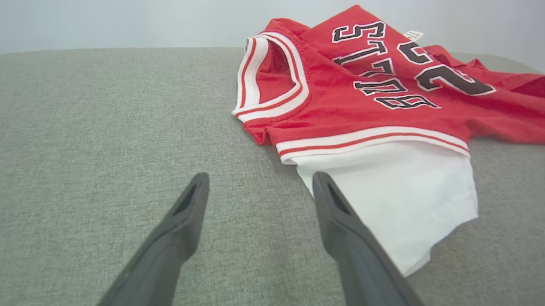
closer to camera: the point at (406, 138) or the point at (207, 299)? point at (207, 299)
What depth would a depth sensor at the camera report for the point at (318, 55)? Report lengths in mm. 285
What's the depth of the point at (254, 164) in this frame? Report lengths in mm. 193
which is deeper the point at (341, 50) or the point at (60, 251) point at (341, 50)
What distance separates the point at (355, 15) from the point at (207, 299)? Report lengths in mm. 331
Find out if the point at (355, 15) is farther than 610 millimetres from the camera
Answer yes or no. No.
